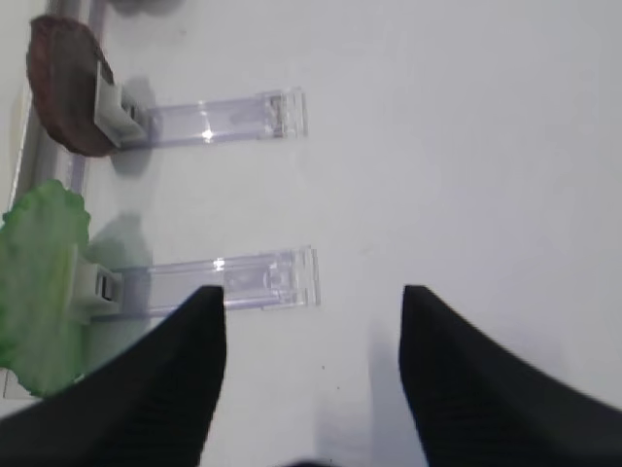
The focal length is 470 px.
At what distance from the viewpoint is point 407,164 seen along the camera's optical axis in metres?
0.337

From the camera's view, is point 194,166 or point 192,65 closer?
point 194,166

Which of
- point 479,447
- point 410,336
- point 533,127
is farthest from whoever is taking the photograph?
point 533,127

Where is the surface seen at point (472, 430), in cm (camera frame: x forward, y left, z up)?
(7.4, -2.5, -3.3)

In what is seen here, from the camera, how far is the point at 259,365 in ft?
0.963

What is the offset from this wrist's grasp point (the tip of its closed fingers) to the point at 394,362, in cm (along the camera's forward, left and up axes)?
(16.7, -4.9, -6.2)

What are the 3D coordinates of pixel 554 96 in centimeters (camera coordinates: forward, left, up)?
(34.7, -17.5, 8.8)

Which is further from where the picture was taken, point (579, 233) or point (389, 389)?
point (579, 233)

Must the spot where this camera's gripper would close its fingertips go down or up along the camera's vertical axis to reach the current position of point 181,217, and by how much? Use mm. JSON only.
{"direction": "up", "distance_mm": 26}

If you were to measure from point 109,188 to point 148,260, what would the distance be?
0.066 metres

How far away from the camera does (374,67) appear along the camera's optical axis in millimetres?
368

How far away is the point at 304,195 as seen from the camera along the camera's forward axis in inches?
13.15

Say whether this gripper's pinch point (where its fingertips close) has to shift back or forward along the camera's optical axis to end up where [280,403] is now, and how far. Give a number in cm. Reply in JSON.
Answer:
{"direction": "forward", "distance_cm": 16.2}

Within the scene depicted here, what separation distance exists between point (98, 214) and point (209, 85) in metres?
0.129

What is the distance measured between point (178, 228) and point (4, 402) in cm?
14.9

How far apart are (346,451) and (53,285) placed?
7.36 inches

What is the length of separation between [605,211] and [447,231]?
104mm

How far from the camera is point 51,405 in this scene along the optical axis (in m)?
0.068

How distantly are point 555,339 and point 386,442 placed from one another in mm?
119

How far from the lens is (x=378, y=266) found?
12.28 inches

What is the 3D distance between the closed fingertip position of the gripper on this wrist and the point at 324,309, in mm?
184

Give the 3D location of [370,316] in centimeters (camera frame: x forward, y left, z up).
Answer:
(30.0, -3.6, -6.2)

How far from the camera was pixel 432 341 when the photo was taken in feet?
0.310

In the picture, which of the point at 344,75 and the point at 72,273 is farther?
the point at 344,75

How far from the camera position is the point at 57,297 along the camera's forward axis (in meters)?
0.262

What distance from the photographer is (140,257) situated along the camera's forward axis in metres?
0.325

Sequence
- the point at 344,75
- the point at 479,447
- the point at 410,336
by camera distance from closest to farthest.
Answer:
the point at 479,447
the point at 410,336
the point at 344,75
